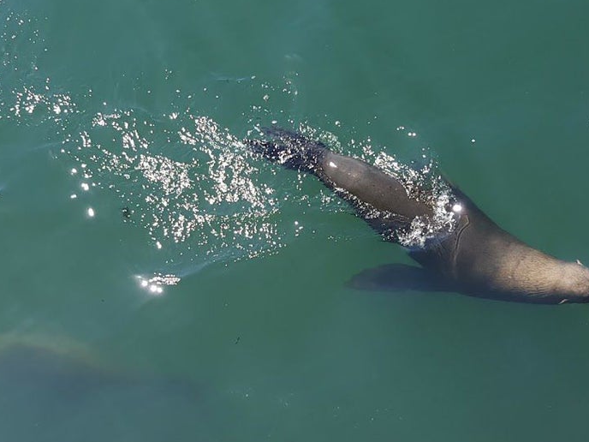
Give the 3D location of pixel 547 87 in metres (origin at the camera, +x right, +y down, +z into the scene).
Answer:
(1.97, -1.03, 7.78)

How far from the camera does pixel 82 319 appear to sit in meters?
6.70

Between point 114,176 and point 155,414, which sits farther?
point 114,176

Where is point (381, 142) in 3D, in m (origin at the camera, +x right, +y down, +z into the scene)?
(0.66, -0.60, 7.63)

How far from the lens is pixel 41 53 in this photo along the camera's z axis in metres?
8.07

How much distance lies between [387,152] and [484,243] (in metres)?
1.11

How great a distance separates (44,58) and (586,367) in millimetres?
4829

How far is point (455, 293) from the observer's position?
697 cm

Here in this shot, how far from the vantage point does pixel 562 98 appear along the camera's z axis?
25.3 feet

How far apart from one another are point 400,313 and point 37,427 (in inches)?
99.5

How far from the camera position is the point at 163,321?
6.67 metres

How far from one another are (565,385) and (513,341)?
481 millimetres

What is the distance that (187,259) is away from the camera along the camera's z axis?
7.03 m

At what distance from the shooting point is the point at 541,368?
6.52 meters

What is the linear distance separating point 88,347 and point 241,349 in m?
1.03

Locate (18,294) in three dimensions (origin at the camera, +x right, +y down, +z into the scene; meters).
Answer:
(-1.93, 0.51, 6.83)

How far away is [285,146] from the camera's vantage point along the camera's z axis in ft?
24.8

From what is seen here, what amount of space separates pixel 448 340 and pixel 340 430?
3.52 ft

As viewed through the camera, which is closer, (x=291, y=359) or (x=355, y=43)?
(x=291, y=359)

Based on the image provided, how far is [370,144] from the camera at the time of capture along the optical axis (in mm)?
7639

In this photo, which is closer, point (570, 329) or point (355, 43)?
point (570, 329)
